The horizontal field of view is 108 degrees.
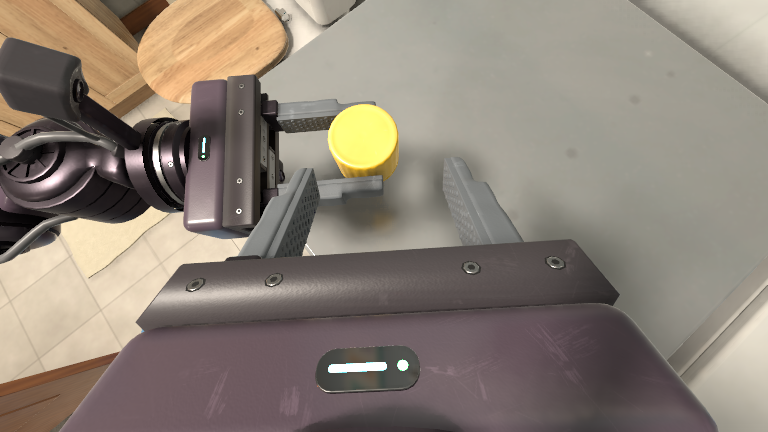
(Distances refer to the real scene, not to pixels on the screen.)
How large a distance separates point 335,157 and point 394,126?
1.78 inches

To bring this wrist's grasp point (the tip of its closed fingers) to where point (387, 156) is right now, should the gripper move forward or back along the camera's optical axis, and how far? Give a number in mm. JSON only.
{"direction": "forward", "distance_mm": 26}

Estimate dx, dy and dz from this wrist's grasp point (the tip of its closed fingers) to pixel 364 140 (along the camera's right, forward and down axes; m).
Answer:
(-0.011, 0.029, -0.030)

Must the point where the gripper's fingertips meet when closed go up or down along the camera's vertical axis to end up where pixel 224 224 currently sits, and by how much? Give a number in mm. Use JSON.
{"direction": "down", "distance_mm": 27}

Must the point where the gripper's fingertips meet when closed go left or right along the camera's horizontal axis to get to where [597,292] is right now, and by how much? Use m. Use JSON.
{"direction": "right", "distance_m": 0.050}

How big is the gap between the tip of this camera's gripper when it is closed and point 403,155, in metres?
0.218

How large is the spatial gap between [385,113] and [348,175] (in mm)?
51

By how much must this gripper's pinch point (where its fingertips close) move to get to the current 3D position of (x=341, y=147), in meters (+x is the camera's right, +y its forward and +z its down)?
(-0.026, 0.029, -0.025)

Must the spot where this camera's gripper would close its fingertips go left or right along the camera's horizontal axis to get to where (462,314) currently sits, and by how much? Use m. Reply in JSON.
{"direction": "right", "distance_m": 0.019}

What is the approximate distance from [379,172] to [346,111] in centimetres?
4.8

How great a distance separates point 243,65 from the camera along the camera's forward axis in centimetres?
87.7

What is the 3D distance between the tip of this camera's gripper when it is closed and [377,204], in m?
0.197

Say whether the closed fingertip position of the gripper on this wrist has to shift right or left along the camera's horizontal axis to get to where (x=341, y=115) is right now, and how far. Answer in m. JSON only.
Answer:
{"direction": "left", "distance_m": 0.027}

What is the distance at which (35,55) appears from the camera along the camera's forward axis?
125 millimetres

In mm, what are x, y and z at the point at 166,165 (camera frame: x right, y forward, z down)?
(-141, 183, -33)

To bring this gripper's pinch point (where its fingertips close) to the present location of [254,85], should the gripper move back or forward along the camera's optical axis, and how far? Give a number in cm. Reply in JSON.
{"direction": "forward", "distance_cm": 4.0}

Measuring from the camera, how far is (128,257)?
1241 mm

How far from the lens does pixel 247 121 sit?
0.643ft

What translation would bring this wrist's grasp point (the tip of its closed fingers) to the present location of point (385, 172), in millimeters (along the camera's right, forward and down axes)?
(4, 45, -10)

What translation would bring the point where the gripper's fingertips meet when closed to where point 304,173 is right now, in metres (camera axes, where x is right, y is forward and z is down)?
(-0.040, -0.011, -0.001)
